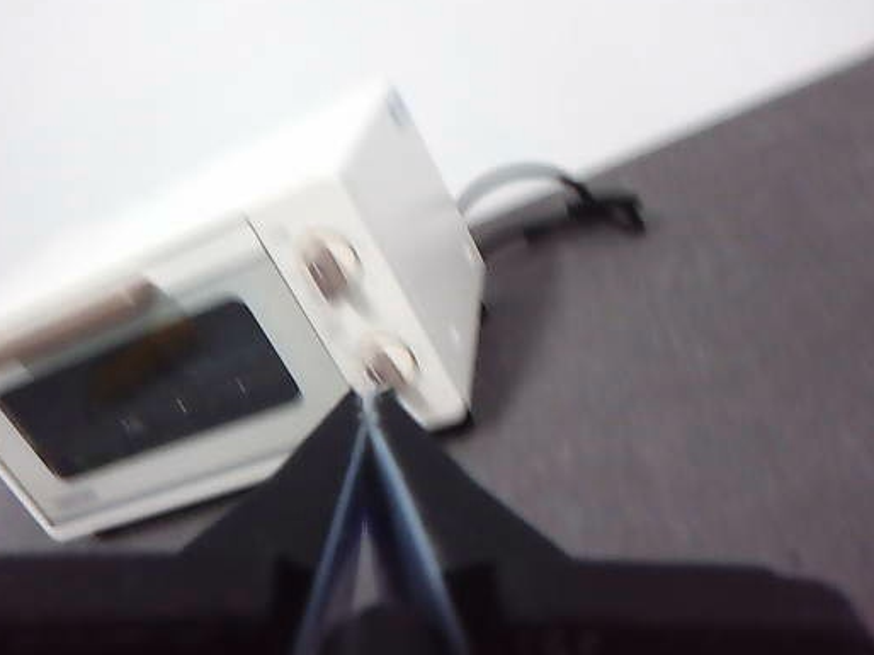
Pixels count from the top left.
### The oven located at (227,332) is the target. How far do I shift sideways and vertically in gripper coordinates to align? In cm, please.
9.5 cm left, 15.1 cm down.

